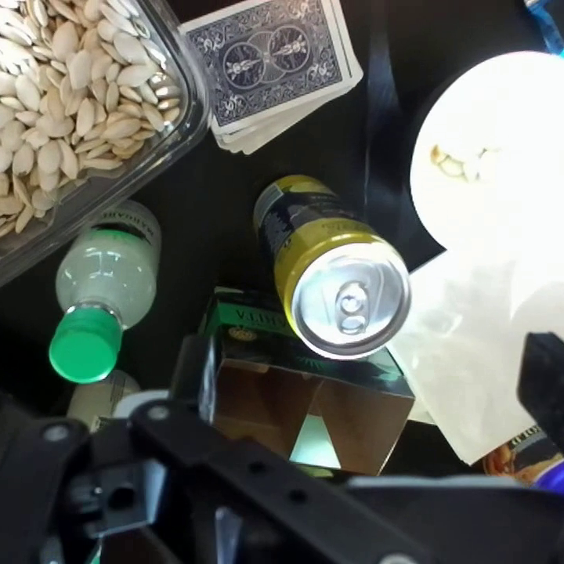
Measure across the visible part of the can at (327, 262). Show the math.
Real span ≈ 5.4 cm
Edges: (284, 311), (364, 223)
Apparent span = √((364 − 284)² + (311 − 223)²) = 119 px
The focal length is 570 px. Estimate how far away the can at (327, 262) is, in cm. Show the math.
Distance from the camera = focal length × real span ÷ apparent span = 570 × 5.4 ÷ 119 = 25.9 cm
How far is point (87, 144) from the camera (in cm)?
30.1
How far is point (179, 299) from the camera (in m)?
0.396
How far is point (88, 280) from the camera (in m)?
0.266
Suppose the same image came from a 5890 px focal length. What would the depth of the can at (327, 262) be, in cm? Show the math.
Distance from the camera = focal length × real span ÷ apparent span = 5890 × 5.4 ÷ 119 = 267.3 cm
